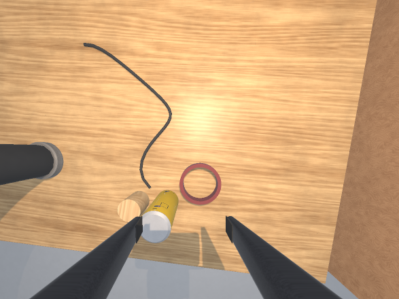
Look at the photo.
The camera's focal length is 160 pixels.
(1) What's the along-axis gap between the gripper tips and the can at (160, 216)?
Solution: 98 millimetres
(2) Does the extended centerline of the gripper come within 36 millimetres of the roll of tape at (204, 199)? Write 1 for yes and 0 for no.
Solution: 0
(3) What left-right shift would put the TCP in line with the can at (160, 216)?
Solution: Left 36 millimetres
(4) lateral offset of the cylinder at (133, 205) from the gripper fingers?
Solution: Left 101 millimetres
